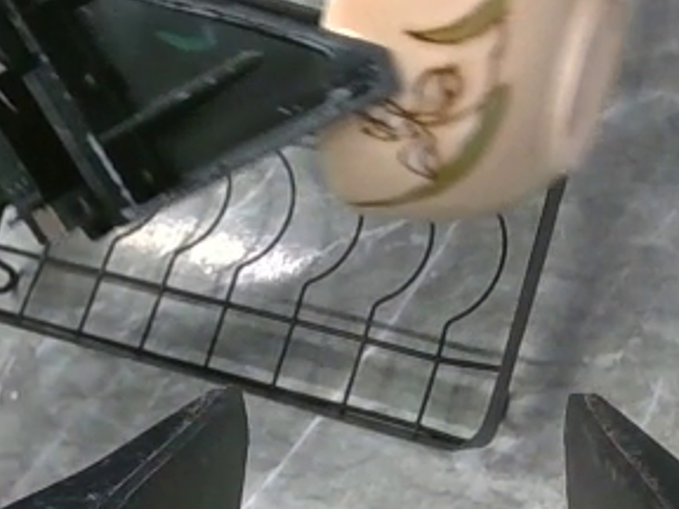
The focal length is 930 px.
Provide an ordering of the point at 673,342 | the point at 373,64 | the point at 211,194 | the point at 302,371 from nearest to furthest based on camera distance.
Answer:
the point at 373,64, the point at 673,342, the point at 302,371, the point at 211,194

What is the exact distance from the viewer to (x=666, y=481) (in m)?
0.098

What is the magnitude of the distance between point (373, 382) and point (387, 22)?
229 millimetres

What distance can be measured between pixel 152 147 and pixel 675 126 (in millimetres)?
259

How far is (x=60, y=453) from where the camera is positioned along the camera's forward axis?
19.22 inches

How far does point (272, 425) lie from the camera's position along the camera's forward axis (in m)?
0.455

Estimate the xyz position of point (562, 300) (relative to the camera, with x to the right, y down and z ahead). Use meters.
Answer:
(0.103, 0.021, 0.421)

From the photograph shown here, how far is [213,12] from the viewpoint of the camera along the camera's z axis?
9.84 inches

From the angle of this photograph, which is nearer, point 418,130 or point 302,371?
point 418,130

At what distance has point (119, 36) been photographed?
0.261 m

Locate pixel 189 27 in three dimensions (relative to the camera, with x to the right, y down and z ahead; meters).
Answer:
(-0.039, -0.060, 0.255)

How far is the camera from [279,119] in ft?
0.846

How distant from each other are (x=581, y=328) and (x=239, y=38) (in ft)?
0.759

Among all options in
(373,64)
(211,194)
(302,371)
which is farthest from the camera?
(211,194)

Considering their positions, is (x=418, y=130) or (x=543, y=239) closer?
(x=418, y=130)

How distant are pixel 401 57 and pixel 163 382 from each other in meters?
0.277

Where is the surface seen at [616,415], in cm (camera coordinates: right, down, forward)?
(3.9, 2.3, 12.6)

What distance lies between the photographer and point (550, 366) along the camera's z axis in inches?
16.41

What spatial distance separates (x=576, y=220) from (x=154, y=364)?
0.730ft

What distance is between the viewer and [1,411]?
504 millimetres

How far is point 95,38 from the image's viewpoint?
0.859 ft

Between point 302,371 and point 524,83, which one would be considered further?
point 302,371

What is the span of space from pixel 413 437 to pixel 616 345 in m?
0.103
